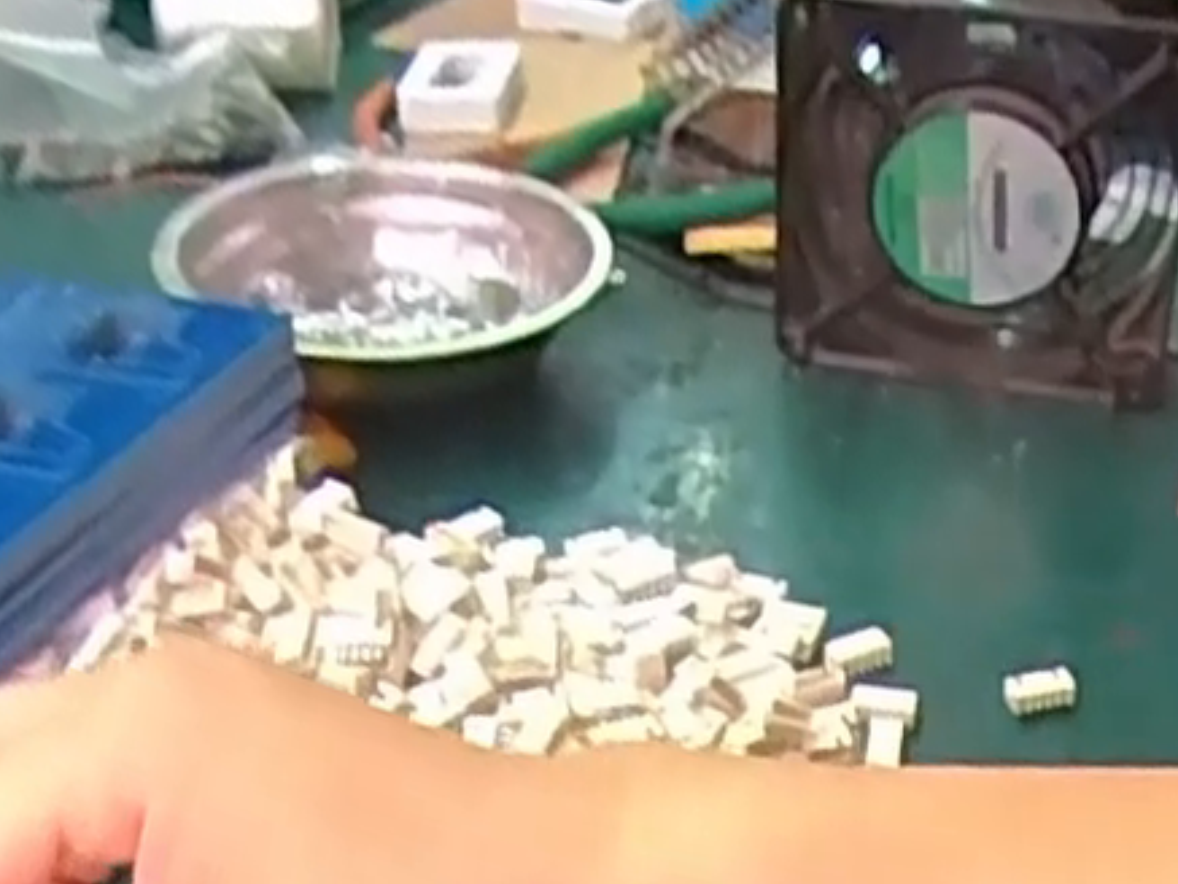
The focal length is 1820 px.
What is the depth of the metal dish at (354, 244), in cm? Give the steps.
Endpoints: (155, 236), (608, 284)
True span ≈ 13.7 cm
Span in the image = √((608 - 155)² + (284 - 236)²) = 456 px
Distance = focal length × true span / span in the image = 1820 × 13.7 / 456 = 54.7 cm
